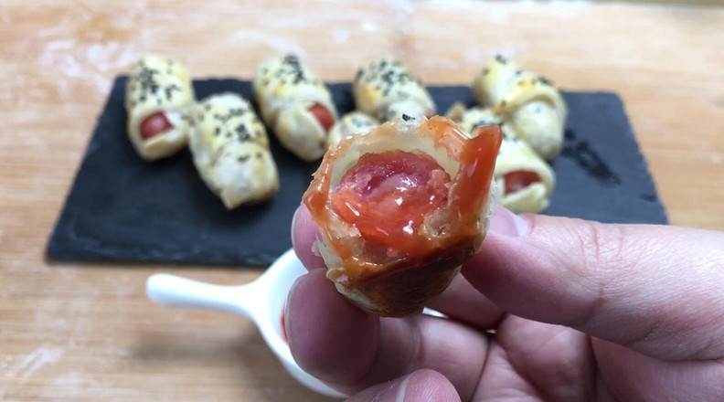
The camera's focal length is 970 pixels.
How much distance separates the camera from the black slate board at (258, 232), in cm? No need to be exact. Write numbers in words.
Forty-eight centimetres
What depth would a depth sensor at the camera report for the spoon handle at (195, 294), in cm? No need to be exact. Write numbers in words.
Forty-one centimetres
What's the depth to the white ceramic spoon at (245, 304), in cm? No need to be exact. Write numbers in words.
Forty-one centimetres
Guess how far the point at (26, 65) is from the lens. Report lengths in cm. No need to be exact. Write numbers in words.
Fifty-seven centimetres
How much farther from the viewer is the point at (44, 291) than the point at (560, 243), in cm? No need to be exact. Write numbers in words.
Twelve centimetres
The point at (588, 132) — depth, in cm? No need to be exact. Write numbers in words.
Fifty-four centimetres
